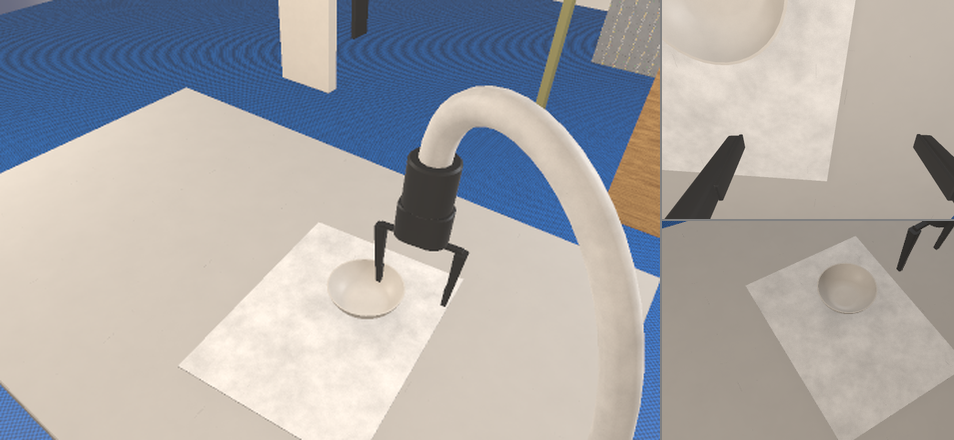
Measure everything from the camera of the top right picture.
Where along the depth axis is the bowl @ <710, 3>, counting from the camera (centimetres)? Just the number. 21.6
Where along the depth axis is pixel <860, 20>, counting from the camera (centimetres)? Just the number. 22.5
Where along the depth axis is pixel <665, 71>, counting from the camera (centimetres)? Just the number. 26.5
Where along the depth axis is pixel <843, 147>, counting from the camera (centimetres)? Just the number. 32.4
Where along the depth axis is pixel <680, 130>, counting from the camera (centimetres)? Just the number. 31.5
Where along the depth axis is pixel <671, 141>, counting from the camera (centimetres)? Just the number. 32.8
